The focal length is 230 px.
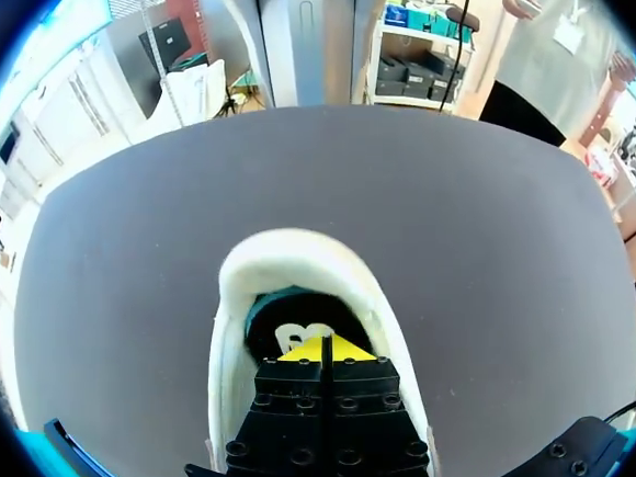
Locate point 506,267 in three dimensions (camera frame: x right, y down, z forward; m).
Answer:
(0.188, 0.027, 0.175)

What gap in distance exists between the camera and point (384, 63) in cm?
127.9

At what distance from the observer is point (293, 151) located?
25.6 cm

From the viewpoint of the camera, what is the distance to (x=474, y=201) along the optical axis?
215mm

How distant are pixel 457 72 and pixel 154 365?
2137 mm

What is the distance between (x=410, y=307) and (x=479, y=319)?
69 millimetres

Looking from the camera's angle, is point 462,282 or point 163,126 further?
point 163,126

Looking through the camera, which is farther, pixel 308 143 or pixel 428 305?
pixel 308 143

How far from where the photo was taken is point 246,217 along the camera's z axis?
8.46 inches

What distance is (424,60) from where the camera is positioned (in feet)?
4.440

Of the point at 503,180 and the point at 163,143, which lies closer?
the point at 503,180

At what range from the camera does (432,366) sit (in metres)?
0.142

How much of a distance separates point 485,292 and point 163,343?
29.4 centimetres

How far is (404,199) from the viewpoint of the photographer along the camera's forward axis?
0.713 feet

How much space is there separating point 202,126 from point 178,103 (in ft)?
3.628

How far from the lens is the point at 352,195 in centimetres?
22.1

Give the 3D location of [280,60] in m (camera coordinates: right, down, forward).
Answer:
(-0.104, -0.464, 0.469)

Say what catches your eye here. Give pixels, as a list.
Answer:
- dark insole [274, 324]
- white collar [297, 252]
